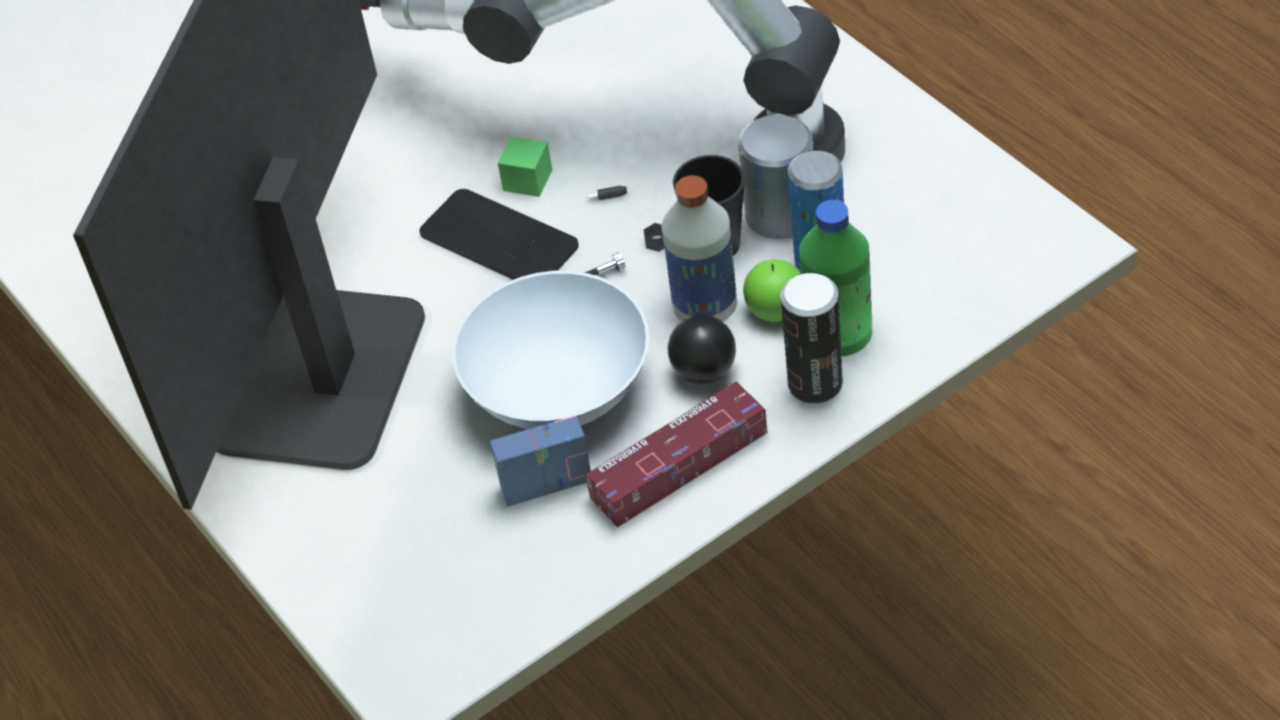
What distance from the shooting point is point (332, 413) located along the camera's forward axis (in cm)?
230.5

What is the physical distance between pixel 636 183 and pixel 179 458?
660 mm

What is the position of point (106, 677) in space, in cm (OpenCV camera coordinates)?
(-68.2, 40.6, 302.7)

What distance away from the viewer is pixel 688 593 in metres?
3.022

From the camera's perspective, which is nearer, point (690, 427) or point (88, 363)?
point (690, 427)

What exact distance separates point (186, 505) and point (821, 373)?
0.600 meters

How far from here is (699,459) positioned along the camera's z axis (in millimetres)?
2205

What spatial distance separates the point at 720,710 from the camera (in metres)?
2.903

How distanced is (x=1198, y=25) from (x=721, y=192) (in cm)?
148.6

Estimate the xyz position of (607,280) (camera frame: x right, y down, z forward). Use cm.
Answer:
(-3.2, -7.7, 230.8)

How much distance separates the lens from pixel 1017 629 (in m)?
2.937

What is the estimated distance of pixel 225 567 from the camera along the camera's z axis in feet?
10.247

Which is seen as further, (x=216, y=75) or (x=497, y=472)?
(x=497, y=472)

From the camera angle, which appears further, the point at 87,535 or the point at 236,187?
the point at 87,535

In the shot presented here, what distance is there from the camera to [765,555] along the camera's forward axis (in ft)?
10.004

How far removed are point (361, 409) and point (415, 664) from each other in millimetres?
302

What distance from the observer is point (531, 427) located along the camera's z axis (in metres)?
2.223

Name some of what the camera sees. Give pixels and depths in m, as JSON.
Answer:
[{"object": "plug", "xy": [609, 193], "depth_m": 2.465}, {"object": "can", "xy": [770, 171], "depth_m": 2.335}]
